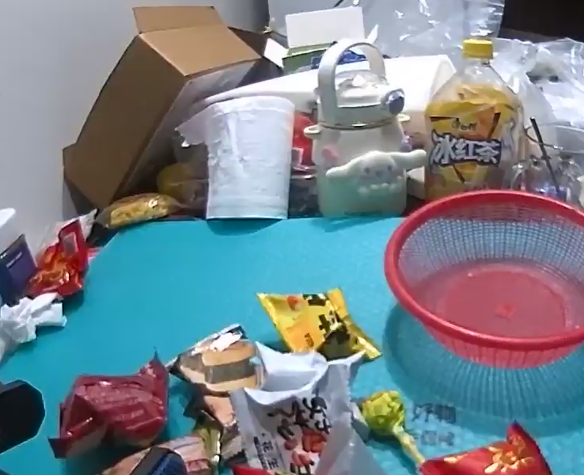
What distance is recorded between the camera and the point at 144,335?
1.328ft

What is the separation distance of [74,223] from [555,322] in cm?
47.2

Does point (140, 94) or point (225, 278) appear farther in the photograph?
point (140, 94)

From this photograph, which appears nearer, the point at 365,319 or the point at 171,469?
the point at 171,469

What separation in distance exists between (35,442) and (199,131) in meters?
0.379

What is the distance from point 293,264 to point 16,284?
0.308m

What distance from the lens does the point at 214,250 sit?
494mm

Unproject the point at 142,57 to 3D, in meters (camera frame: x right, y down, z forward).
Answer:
(-0.181, -0.213, 0.532)

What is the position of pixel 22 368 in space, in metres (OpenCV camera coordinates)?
(-0.254, 0.107, 0.390)

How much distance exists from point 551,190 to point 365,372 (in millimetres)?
269

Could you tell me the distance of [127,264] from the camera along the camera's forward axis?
51.4 cm

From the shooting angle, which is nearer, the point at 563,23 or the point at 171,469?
the point at 171,469

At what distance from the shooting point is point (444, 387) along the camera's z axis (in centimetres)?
30.3

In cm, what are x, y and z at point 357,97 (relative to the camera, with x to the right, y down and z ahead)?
(5.9, -13.6, 45.7)

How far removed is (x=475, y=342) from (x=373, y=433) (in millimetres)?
84

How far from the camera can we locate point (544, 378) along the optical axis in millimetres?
291

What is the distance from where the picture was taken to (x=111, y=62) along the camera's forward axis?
713mm

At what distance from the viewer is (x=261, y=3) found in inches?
49.10

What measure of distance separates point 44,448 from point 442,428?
28.6cm

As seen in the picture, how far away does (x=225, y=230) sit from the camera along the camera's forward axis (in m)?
0.521

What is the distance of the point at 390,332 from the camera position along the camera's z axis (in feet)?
1.180

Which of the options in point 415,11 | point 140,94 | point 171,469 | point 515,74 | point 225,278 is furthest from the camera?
point 415,11

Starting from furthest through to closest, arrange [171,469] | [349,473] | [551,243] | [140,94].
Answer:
[140,94]
[551,243]
[349,473]
[171,469]
